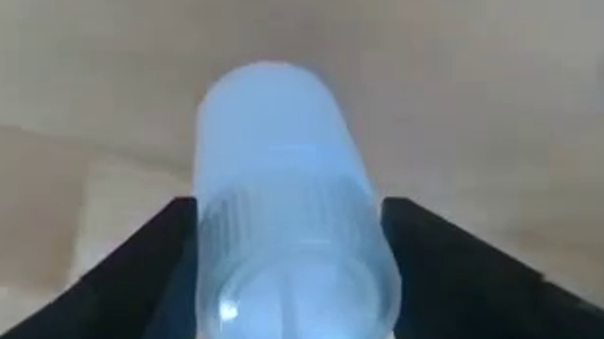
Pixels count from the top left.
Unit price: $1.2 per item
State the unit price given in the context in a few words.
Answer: $1.2 per item
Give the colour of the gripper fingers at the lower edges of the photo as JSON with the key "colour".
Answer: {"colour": "black"}
Is the spot at pixel [264, 14] less than 88 mm away from where the picture was taken? Write 1 for yes and 0 for no.
Answer: 0
Need to know the nearer one: the spot at pixel [41, 166] or the spot at pixel [527, 299]. Tell me briefly.
Answer: The spot at pixel [527, 299], it seems.
How far does the white cap @ [285, 287] lie from the point of view of this shot? Answer in a sentence.
Answer: Its depth is about 90 mm.
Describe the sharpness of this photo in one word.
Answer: Blurry
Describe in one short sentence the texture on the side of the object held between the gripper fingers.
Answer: It has a band of fine ridges running lengthwise.
